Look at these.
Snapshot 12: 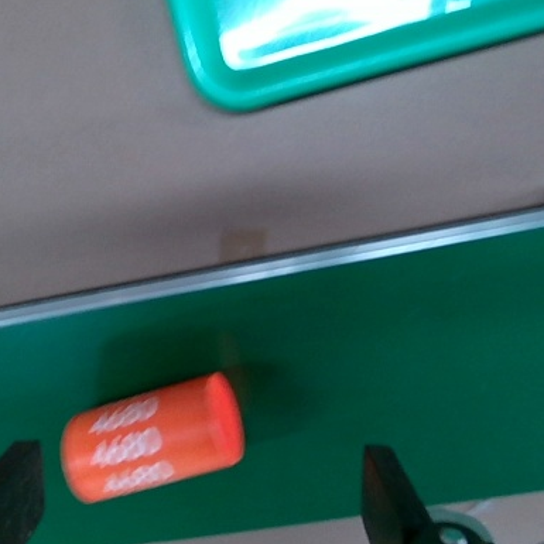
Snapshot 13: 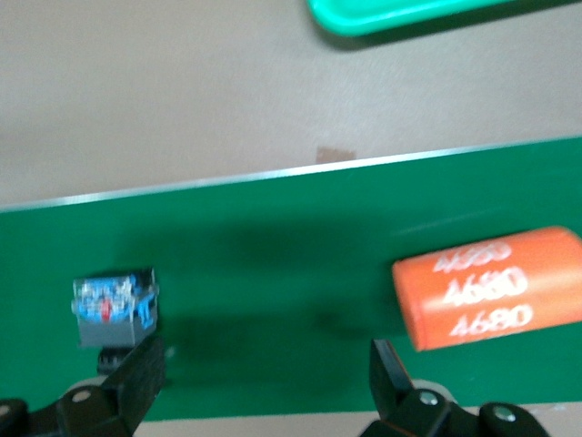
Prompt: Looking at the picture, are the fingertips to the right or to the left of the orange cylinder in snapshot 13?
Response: left

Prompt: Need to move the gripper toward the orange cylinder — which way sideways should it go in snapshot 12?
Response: left

